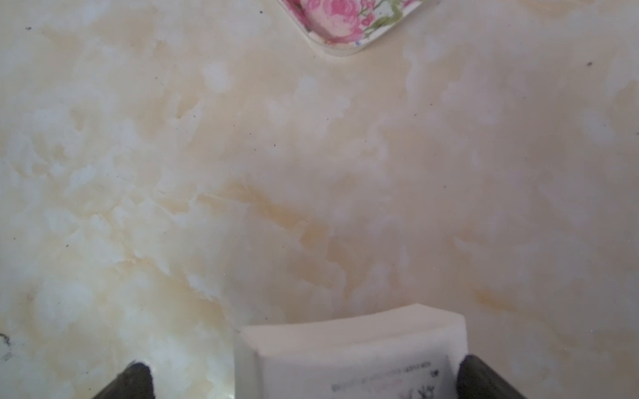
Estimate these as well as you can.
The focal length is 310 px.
Guess how far the white box at x=352, y=395 is from the lens. [centimeters] A rough figure will do. Just the number. 8
Compute the depth of the spot at pixel x=299, y=11 in camera coordinates. [centimeters] A rough figure will do. Just the number. 15
How far is the spot at pixel x=372, y=88 from me, looking through this camera? [centimeters] A rough figure will do. Just the number. 15
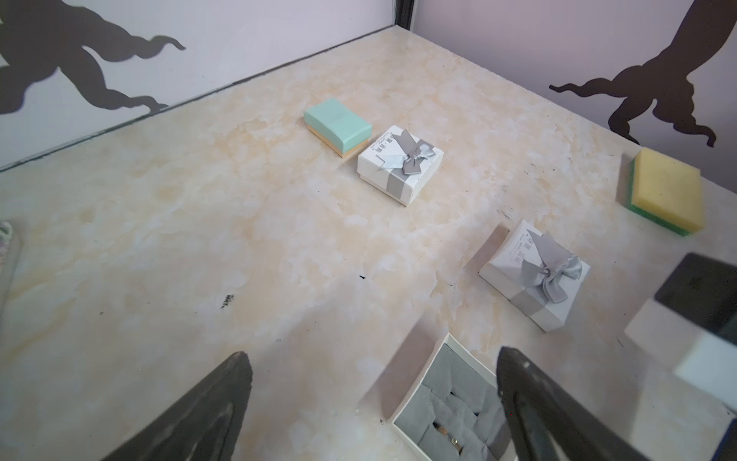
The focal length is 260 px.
Guess how far the mint box at x=338, y=125 is from the lens. [centimeters] A rough figure will do. Just the number. 33
Compute the depth of the bow lid at x=534, y=275 in camera coordinates. [centimeters] A rough figure will do. Just the number. 24
How far is the spot at pixel x=533, y=180 from me, looking through this camera? [centimeters] A rough figure will do. Just the number. 35
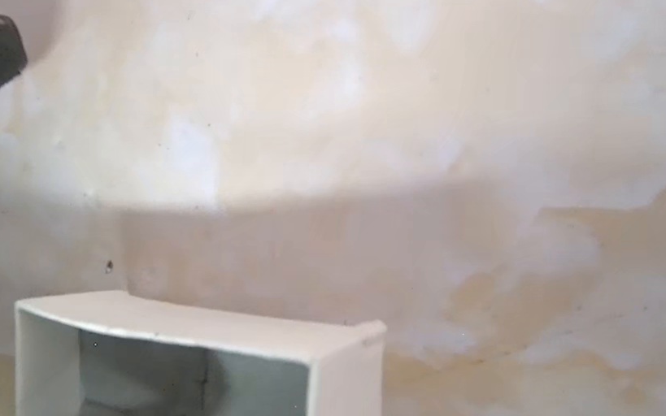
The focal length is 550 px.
Guess how far the spot at pixel x=272, y=223 is from the lens. [centimeters] A rough figure will do. Just the number. 13
Compute the depth of the spot at pixel x=568, y=215 in camera coordinates. [centimeters] A rough figure will do. Just the number. 12
How far is the spot at pixel x=280, y=70 from me, looking through this camera? [centimeters] A rough figure will do. Just the number. 13
